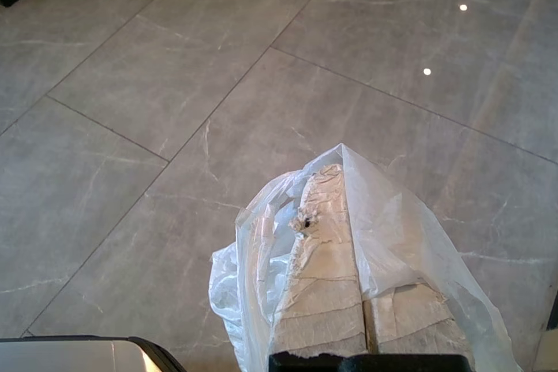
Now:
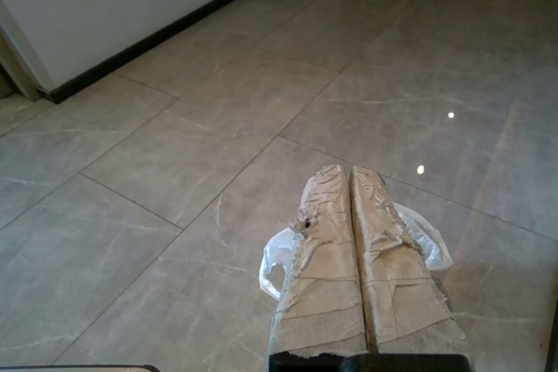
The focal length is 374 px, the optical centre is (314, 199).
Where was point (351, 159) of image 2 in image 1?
[355, 75]
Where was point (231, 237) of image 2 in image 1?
[222, 170]
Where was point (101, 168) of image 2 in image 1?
[71, 90]
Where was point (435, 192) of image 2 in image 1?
[450, 116]
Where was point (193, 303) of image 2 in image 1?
[185, 244]
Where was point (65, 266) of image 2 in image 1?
[45, 205]
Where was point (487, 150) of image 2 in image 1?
[511, 64]
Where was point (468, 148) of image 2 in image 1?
[490, 62]
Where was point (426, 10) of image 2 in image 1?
out of view
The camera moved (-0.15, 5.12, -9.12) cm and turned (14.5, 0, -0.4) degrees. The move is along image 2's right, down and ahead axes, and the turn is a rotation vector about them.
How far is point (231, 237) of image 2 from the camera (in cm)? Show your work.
Same point in image 1: (222, 170)
Lens distortion: small
Corrected for the turn = (222, 170) rotated by (-14.5, 0, 0.4) degrees = (221, 265)
Parallax in y = 265 - 237 = 28 px
Pixels from centre = 265 - 199 = 66 px
Depth = (focal length * move down - pixels from centre * move ahead) / parallax = (374 * 5.12 - 66 * (-9.12)) / 28 = (1914.88 - (-601.92)) / 28 = 2516.8 / 28 = 89.9 cm
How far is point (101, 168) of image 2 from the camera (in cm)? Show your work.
Same point in image 1: (71, 90)
Lens distortion: small
Corrected for the turn = (71, 90) rotated by (-14.5, 0, 0.4) degrees = (81, 186)
Parallax in x = 81 - 101 = -20 px
Pixels from centre = 81 - 314 = -233 px
Depth = (focal length * move right - pixels from centre * move ahead) / parallax = (374 * (-0.15) - (-233) * (-9.12)) / (-20) = (-56.1 - 2124.96) / (-20) = -2181.06 / (-20) = 109.1 cm
